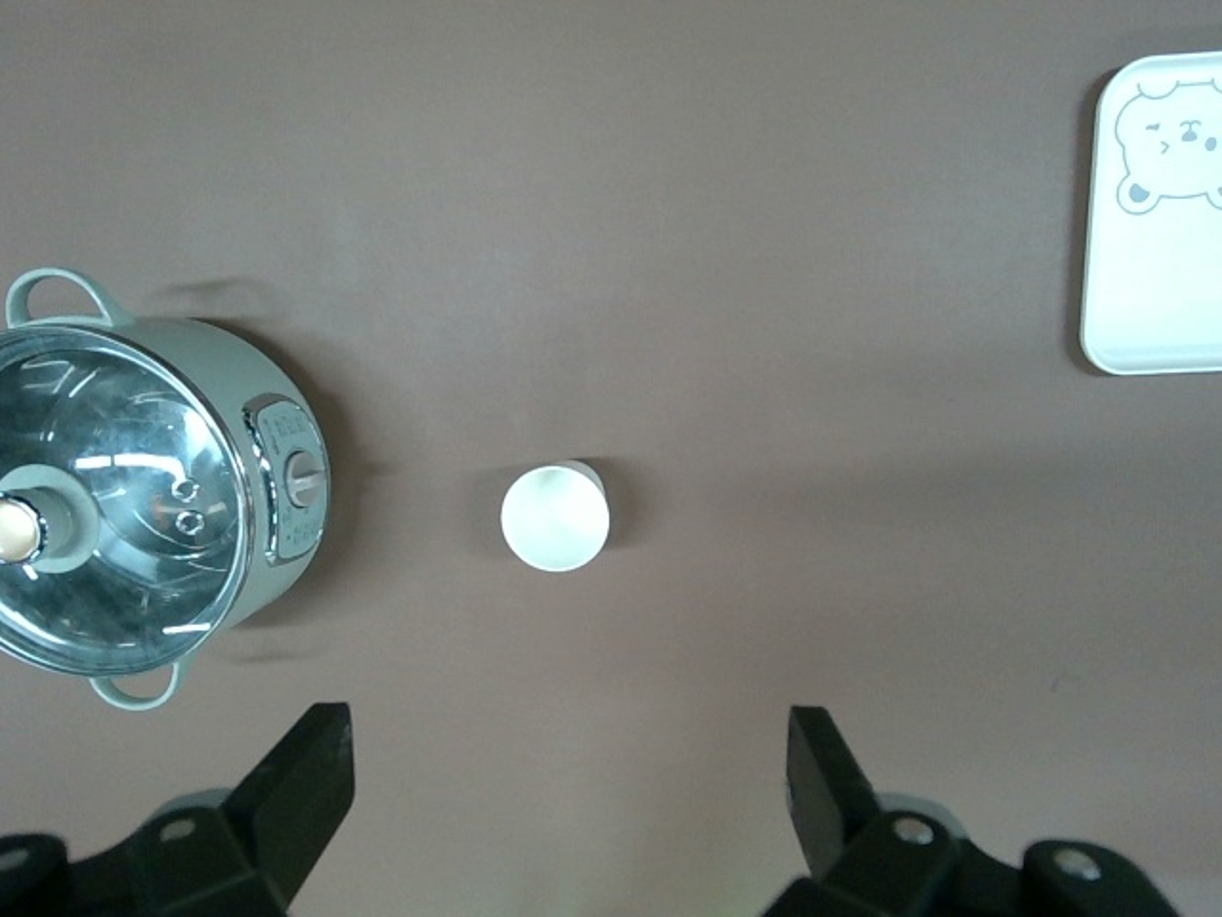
Judging by eye, the white cup at (554, 511) is 20.5in from the camera.
From the image, the width of the white cup at (554, 511) is estimated at 3.0in.
Judging by eye, the cream bear tray at (1152, 297) is 21.6in from the camera.
